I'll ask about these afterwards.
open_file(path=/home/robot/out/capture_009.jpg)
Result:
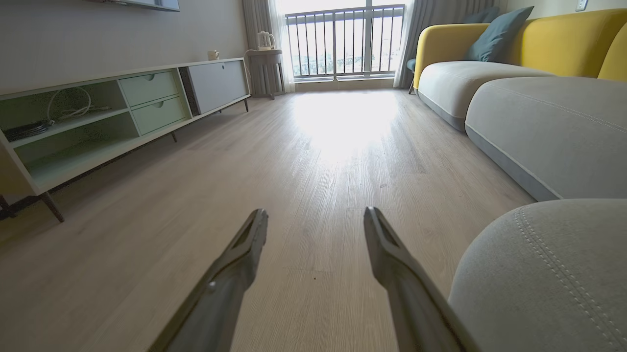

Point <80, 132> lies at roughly 4 ft from the camera.
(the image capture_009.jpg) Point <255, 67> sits 10 ft from the camera.
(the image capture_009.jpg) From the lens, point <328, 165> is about 4 ft away.
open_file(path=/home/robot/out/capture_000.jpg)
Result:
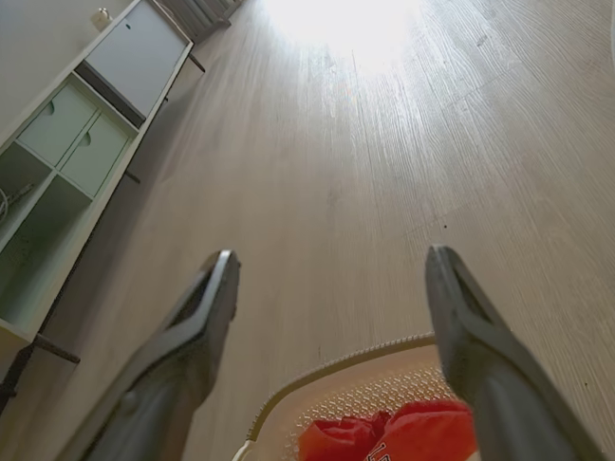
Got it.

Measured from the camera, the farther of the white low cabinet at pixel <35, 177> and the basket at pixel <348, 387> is the white low cabinet.
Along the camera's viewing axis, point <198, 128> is 7 ft out.
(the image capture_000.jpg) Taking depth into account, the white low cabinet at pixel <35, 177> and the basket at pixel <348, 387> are 4 ft apart.
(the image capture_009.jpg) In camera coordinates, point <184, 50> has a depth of 7 ft.
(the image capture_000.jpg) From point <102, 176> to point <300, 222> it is 3 ft.
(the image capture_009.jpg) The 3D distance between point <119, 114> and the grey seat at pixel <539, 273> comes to 5 ft.
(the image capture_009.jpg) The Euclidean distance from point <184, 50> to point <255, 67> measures 3 ft.
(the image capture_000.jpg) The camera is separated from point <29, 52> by 7 ft.
